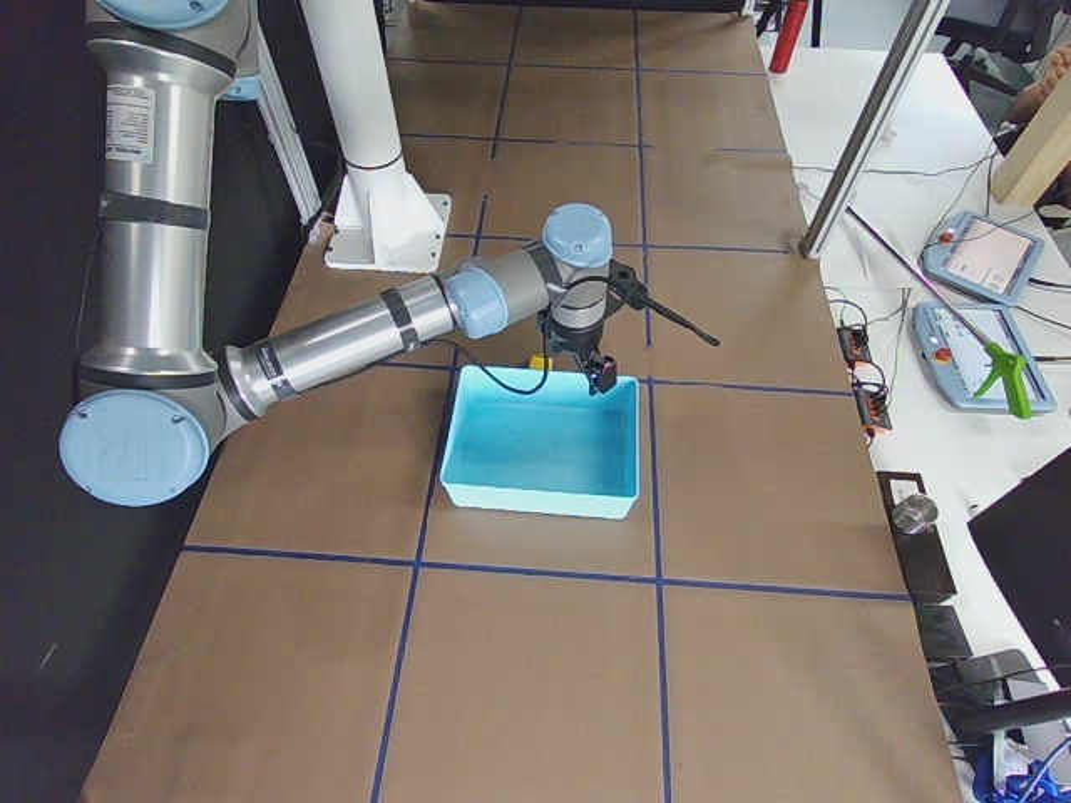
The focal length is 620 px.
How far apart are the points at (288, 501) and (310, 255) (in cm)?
63.0
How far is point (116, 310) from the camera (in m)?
0.56
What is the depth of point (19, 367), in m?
0.77
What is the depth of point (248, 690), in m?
0.92
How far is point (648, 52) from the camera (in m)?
1.99
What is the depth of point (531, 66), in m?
1.95
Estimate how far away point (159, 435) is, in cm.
56.2
